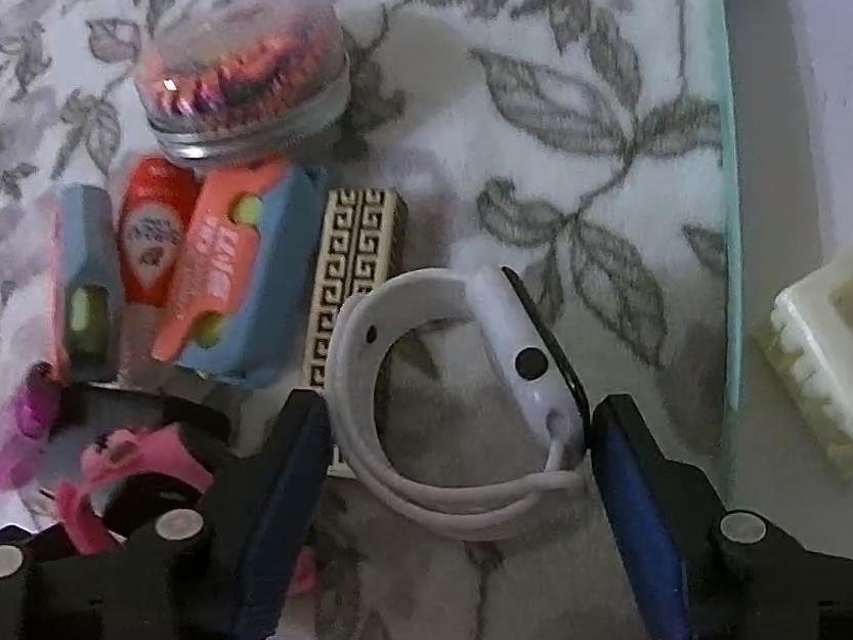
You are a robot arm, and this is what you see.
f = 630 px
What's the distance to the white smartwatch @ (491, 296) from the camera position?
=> around 4.8 in
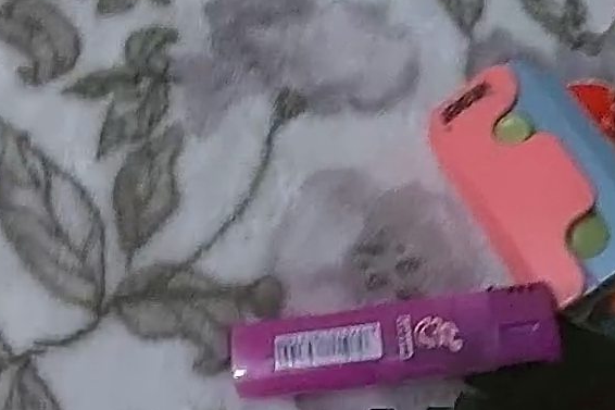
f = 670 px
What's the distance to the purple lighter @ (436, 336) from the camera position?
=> around 6.1 in
